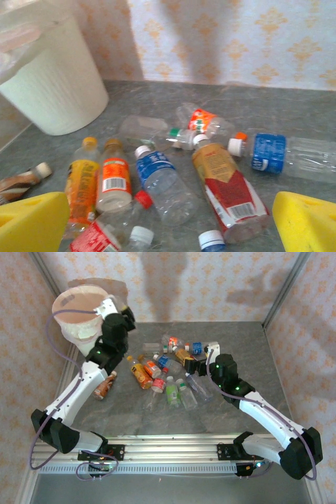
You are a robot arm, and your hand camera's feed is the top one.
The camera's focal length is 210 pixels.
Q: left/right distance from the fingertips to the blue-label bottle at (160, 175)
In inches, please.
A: Roughly 0.6 inches left for the blue-label bottle at (160, 175).
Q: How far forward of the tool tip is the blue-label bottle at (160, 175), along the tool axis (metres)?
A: I'd say 0.191 metres.
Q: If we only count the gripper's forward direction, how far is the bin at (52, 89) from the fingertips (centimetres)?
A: The bin at (52, 89): 36.5 centimetres.
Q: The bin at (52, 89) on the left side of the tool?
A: Yes
